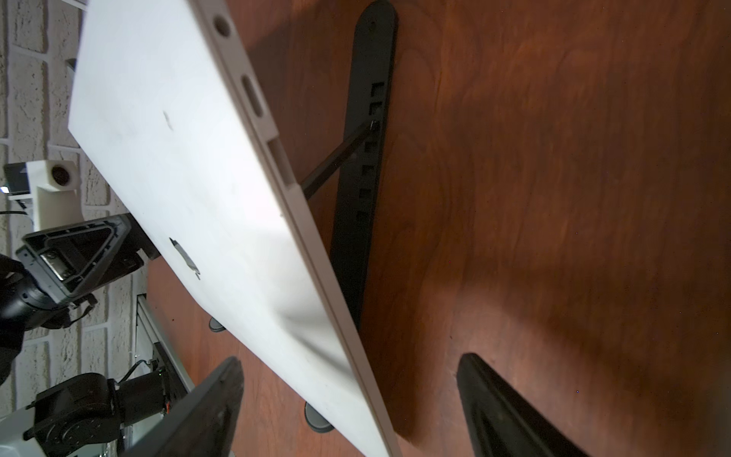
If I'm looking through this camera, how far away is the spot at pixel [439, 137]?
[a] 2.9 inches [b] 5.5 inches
b

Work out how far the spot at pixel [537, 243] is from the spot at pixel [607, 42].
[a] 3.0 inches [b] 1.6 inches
a

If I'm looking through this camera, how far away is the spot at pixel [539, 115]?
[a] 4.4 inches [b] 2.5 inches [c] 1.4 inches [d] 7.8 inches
a

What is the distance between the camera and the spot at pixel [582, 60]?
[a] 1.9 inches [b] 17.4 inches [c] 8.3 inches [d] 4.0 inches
d

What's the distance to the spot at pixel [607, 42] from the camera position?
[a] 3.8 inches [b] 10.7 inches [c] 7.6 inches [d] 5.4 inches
a

